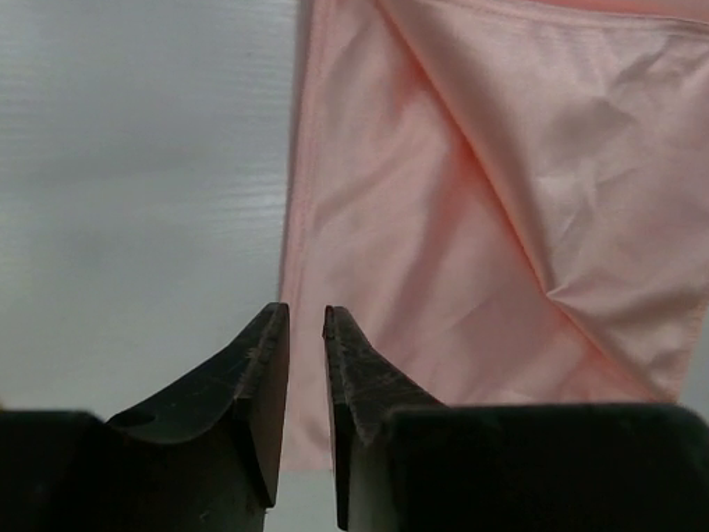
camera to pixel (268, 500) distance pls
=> 3.9 inches
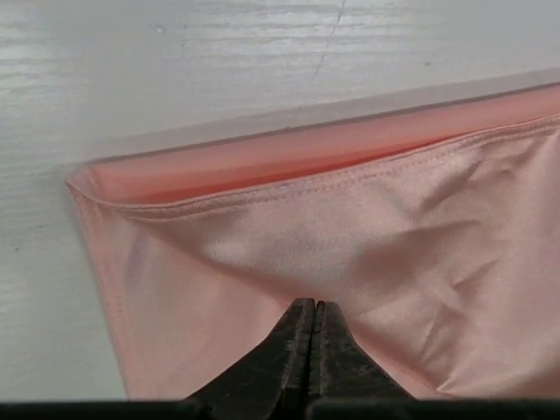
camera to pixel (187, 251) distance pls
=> 8.1 inches
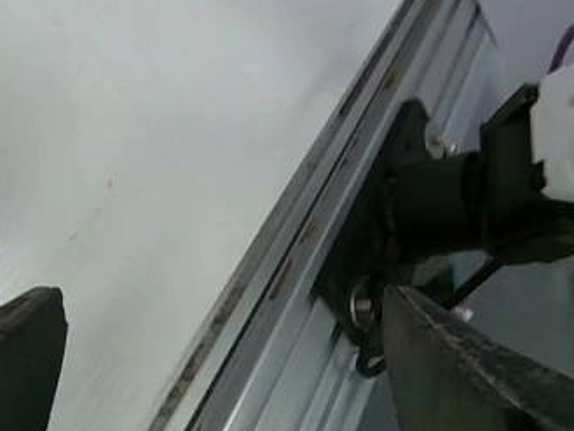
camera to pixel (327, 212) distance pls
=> 16.5 inches
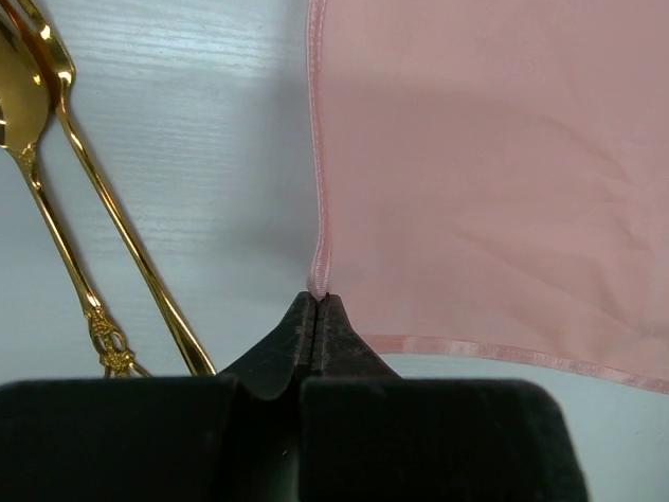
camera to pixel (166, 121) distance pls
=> 6.9 inches
